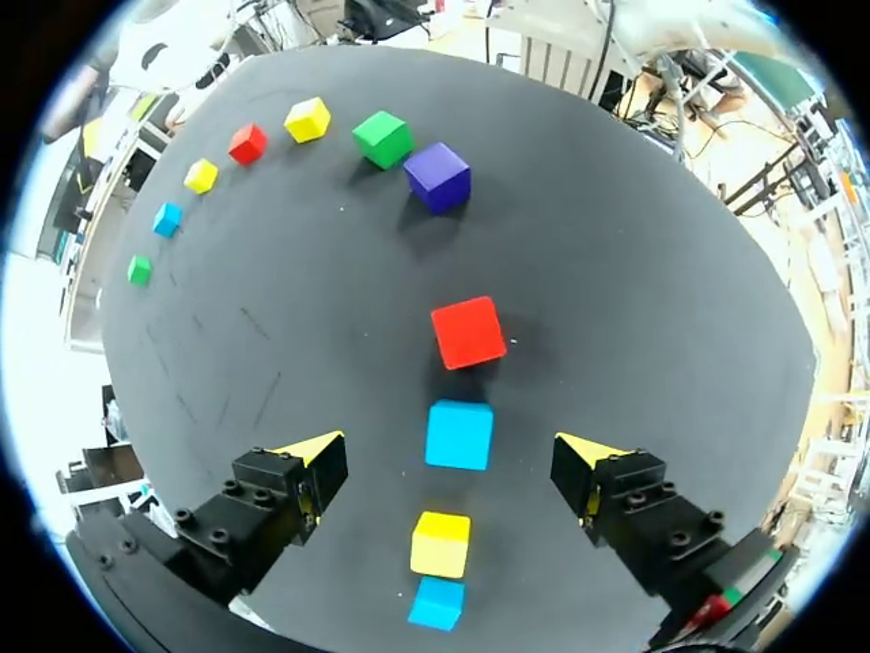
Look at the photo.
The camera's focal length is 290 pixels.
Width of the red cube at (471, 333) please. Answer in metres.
Something like 0.030 metres.
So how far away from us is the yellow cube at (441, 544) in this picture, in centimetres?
Roughly 12.3 centimetres.
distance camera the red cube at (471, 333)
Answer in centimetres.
Somewhere near 13.5 centimetres.
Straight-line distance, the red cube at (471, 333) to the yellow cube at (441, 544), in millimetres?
About 115 millimetres.
